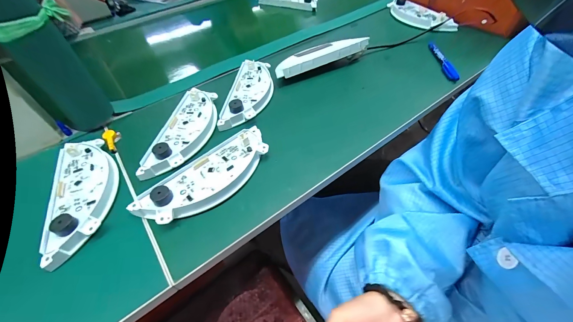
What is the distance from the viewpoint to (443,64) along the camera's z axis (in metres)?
0.45

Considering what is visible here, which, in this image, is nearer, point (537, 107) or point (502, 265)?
point (537, 107)

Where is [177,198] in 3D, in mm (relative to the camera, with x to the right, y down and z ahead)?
(-123, 42, 281)

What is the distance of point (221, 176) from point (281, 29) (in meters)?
1.11

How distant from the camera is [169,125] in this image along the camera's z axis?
1.175 feet

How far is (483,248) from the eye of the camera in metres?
0.26

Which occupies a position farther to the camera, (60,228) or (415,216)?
(415,216)

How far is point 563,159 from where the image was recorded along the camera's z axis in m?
0.18

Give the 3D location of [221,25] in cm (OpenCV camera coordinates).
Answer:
(-26.9, -55.8, 102.3)

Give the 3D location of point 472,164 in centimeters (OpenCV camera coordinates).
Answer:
(22.4, 0.5, 30.0)

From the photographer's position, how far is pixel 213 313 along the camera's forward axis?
0.57m

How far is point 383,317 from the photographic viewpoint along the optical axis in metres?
0.25

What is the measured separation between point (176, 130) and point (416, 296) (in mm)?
360

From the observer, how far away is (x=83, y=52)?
69.3 centimetres

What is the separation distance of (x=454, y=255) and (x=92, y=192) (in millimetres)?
432

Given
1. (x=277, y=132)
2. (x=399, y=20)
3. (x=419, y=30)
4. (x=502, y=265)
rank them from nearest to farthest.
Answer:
(x=502, y=265) → (x=277, y=132) → (x=419, y=30) → (x=399, y=20)

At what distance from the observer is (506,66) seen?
9.25 inches

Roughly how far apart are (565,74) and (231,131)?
0.35 m

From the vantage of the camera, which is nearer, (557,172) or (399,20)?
(557,172)

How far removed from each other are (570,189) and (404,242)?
0.476ft

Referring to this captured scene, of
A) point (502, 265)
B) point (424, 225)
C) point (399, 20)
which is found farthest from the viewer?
point (399, 20)

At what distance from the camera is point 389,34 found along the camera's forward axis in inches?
20.79

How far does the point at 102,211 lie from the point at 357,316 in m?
0.30
